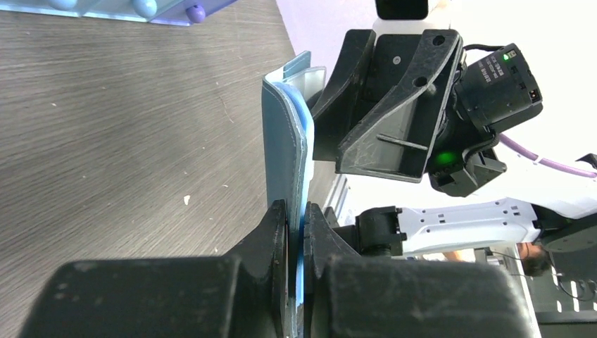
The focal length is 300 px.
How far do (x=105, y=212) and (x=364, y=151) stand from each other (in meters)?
0.19

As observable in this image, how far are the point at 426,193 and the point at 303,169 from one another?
2.523 ft

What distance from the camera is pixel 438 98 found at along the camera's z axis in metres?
0.20

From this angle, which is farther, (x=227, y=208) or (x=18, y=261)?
(x=227, y=208)

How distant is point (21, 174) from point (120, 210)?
0.215 feet

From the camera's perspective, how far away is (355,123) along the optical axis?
22.1 cm

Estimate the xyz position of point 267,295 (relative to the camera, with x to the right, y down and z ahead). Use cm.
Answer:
(-0.6, 2.5, 6.1)

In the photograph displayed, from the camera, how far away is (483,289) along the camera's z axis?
0.104 ft

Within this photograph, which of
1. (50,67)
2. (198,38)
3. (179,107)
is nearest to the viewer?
(50,67)

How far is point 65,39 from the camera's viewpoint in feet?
0.74

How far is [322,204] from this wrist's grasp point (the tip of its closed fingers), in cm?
49.1

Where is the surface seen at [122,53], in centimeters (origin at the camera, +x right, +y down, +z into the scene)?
(-15.8, -10.5, 27.1)

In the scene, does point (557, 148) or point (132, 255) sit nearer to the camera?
point (132, 255)

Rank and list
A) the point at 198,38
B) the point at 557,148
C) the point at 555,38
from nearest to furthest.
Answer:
the point at 198,38, the point at 555,38, the point at 557,148

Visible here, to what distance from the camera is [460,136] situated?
296 mm

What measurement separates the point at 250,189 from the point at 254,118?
0.12m

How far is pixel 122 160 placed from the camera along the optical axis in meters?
0.24

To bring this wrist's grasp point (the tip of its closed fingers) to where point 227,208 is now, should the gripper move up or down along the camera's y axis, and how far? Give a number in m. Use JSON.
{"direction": "down", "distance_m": 0.027}

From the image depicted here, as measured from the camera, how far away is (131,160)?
0.828 feet

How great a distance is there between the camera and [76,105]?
0.22 meters

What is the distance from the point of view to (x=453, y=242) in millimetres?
474

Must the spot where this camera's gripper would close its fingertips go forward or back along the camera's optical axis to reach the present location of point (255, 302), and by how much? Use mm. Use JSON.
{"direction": "back", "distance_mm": 101}

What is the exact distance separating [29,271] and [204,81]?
262mm

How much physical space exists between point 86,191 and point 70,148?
1.23 inches

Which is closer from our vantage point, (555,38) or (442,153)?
(442,153)

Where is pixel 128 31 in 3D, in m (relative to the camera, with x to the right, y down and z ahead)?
(-0.160, -0.130, 0.282)

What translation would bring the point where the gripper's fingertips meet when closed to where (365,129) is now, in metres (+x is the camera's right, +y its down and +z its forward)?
(0.040, -0.041, 0.019)
